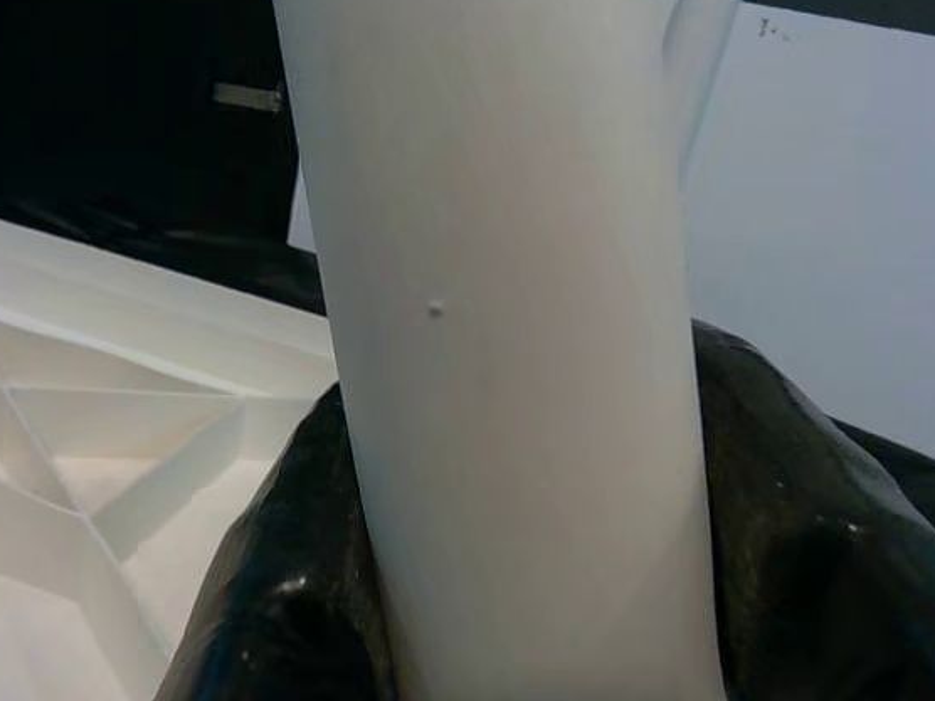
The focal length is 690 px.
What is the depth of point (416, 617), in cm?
6.3
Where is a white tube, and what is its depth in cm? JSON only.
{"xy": [473, 37], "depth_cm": 5.5}
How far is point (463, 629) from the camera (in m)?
0.062
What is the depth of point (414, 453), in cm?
6.0
